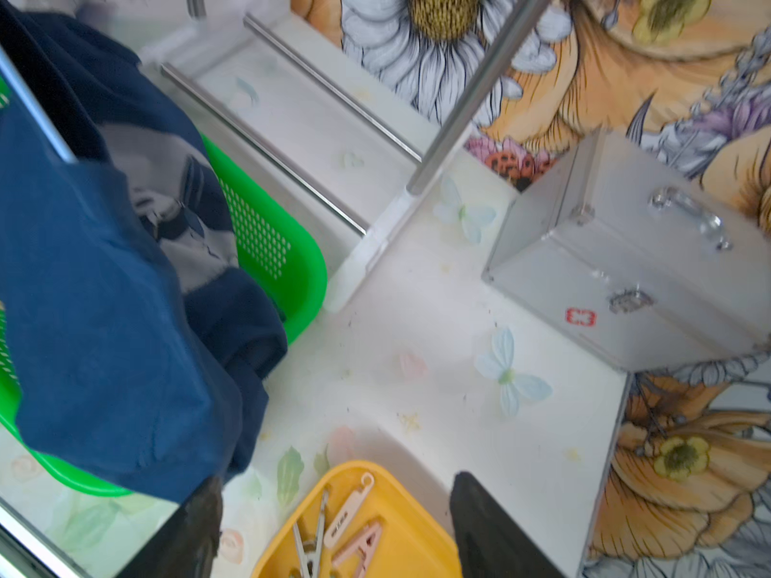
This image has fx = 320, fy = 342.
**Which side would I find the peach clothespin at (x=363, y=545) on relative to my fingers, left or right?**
right

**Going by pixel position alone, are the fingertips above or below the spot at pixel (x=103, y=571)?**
above

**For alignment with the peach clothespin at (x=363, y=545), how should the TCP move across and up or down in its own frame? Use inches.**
right 1.0 inches, down 10.3 inches

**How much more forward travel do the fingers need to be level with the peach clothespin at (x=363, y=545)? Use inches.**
5.0 inches

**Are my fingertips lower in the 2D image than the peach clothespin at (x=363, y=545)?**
no

